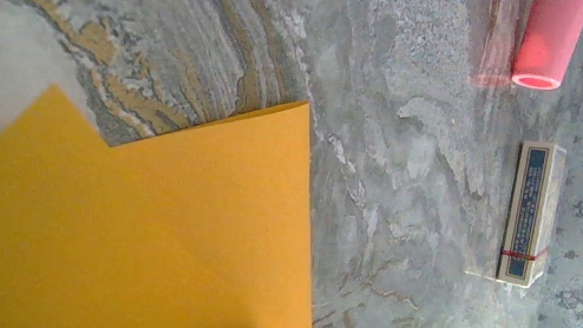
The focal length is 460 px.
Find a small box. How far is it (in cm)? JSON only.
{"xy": [538, 178], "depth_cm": 27.6}
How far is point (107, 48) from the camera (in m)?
0.062
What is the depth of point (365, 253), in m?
0.135
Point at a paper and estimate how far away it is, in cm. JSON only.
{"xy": [90, 266], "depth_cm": 6.2}
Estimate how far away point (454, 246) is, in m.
0.206
